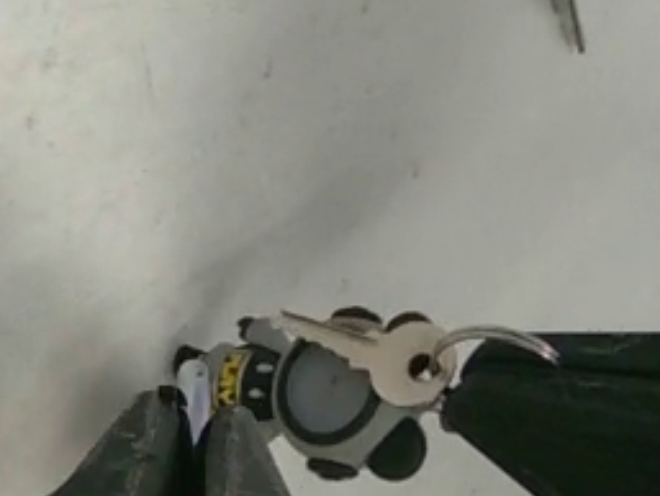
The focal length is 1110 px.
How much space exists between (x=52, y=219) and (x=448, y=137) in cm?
14.1

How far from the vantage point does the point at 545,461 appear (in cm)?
17.7

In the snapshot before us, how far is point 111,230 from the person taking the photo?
0.653 ft

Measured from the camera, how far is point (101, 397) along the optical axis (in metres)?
0.206

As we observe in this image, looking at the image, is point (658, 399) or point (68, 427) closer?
point (658, 399)

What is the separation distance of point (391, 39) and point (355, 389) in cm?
10.7

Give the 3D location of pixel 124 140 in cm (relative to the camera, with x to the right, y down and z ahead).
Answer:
(-3.7, -1.9, 19.7)

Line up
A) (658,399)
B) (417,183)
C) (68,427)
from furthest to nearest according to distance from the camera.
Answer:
(417,183) → (68,427) → (658,399)

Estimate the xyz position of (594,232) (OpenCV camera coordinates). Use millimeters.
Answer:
(94, -5, 412)

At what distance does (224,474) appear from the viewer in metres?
0.112

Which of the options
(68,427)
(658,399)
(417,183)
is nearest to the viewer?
(658,399)

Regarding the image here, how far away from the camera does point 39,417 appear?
193 mm

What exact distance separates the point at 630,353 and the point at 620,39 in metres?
0.240

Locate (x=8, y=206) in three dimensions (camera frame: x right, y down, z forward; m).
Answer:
(-0.052, -0.007, 0.177)

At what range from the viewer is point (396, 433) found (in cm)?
19.3

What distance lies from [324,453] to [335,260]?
8.4 centimetres

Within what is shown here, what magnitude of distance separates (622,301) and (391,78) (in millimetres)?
223

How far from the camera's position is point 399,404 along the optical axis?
18.5 cm

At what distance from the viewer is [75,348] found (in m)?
0.198

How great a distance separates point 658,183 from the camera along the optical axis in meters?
0.465

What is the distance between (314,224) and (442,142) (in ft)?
0.197
